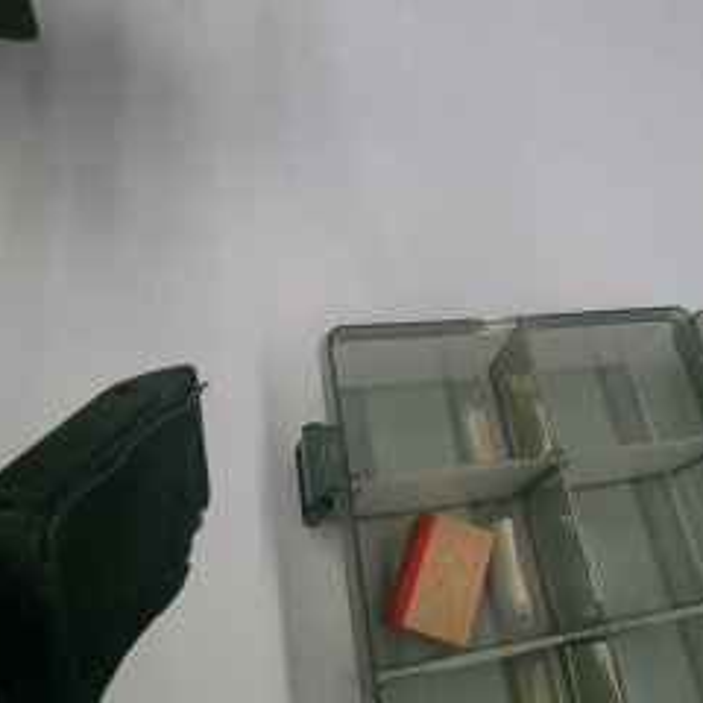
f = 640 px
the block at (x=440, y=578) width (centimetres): 2.5
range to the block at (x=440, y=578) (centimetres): 19.2
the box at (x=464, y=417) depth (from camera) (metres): 0.235
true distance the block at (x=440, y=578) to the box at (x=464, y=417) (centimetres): 6.3
